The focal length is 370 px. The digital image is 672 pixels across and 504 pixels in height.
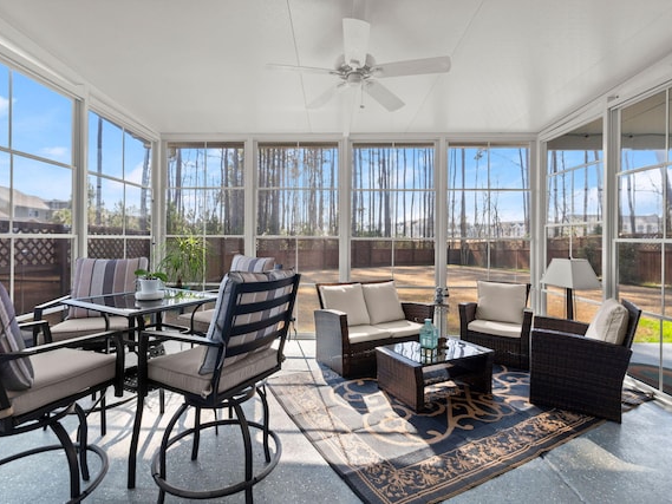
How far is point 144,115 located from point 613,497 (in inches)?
204

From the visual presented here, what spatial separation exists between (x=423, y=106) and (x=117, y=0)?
286cm

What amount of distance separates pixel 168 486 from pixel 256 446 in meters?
0.66

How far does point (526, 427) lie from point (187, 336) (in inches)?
94.0

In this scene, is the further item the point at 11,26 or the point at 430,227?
the point at 430,227

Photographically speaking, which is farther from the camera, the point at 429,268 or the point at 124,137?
the point at 429,268

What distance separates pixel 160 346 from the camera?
357cm

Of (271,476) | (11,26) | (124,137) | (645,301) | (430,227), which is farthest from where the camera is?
(430,227)

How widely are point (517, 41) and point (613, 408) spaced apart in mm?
2751

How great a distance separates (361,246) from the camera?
4946mm

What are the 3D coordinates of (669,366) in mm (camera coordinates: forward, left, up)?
(3173, -2776, -957)

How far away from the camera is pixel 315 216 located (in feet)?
16.1

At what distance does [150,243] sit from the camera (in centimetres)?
478

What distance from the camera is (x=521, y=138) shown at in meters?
4.95

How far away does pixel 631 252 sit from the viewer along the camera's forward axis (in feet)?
11.6

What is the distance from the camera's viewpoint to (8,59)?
2.63m

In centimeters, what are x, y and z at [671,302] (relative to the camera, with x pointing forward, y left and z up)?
(312, -275, -42)

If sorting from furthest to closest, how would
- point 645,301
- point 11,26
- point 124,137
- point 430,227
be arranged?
point 430,227 → point 124,137 → point 645,301 → point 11,26

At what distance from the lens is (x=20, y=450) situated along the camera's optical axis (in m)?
2.23

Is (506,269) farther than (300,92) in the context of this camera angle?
Yes

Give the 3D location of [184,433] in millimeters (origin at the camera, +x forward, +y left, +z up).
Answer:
(2091, 877, -1053)

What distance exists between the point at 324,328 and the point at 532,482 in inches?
84.6

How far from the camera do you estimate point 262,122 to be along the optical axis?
4.39 metres
